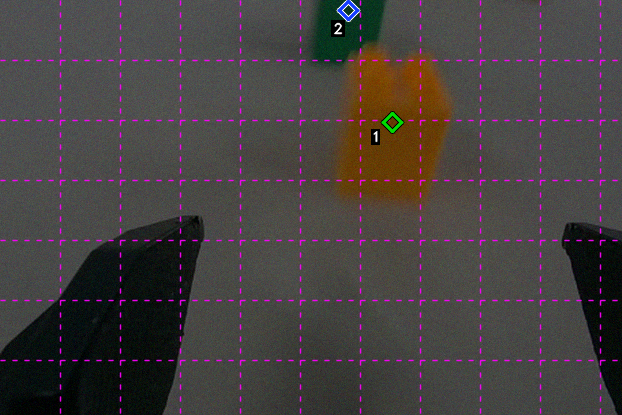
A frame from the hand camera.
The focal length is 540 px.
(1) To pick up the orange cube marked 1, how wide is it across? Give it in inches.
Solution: 1.4 in
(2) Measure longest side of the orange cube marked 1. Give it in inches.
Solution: 2.0 in
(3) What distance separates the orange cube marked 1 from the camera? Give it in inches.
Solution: 7.1 in
